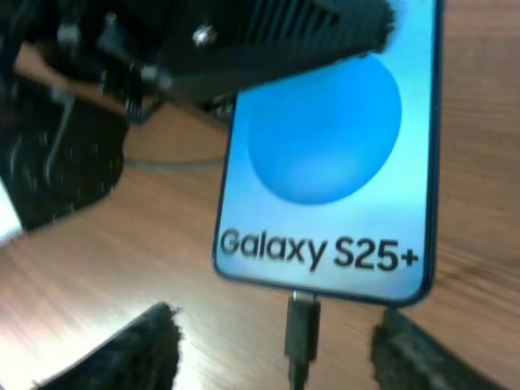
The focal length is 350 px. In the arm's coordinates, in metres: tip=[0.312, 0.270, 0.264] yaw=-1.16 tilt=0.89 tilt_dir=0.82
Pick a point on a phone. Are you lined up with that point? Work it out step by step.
Phone: at (326, 233)
Going straight down, the gripper lands at: (316, 325)
Offset right in the picture ≈ 0.010 m
Offset up in the picture ≈ 0.026 m
Picture right, in the arm's axes = (cos(yaw), sin(yaw)) = (cos(-1.16), sin(-1.16)) = (0.399, -0.917)
Picture up, in the arm's axes = (-sin(yaw), cos(yaw)) = (0.917, 0.399)
Move = offset right × picture right + offset up × picture up = 0.010 × (0.399, -0.917) + 0.026 × (0.917, 0.399) = (0.028, 0.001) m
New position = tip + move = (0.312, 0.270) + (0.028, 0.001) = (0.340, 0.271) m
Distance to move = √(0.028² + 0.001²) = 0.028 m
Lined up (within 0.02 m)? 0.028 ≥ 0.02, so no
